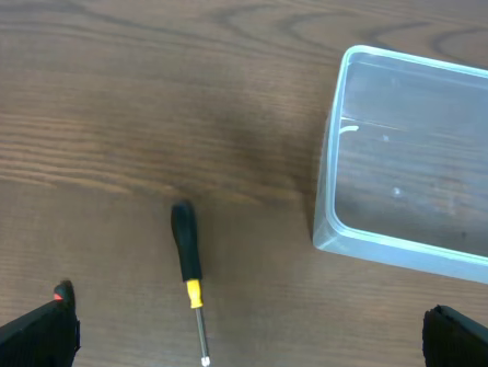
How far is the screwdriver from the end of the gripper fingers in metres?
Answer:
0.262 metres
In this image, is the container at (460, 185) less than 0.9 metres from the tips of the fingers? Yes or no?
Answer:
yes
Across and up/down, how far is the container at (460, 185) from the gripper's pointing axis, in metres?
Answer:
0.230 metres to the right; 0.088 metres down
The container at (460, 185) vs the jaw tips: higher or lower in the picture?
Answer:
higher
